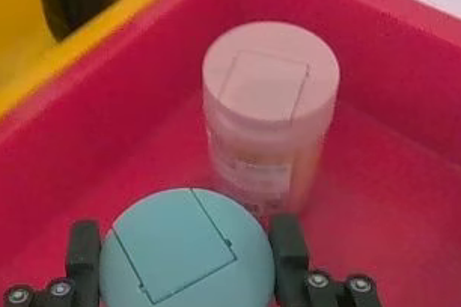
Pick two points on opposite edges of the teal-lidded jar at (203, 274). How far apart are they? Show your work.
Physical size ≈ 4.5 cm
Edge pixels: (100, 274), (274, 274)
Size in the image = 274 - 100 = 174 px
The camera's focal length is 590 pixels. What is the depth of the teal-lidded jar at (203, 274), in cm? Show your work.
Distance from the camera = focal length × physical size / size in the image = 590 × 4.5 / 174 = 15.3 cm
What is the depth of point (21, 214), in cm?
24.9
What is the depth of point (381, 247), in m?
0.250
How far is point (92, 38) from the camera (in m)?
0.252
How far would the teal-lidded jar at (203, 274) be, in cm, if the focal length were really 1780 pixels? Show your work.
Distance from the camera = focal length × physical size / size in the image = 1780 × 4.5 / 174 = 46.0 cm
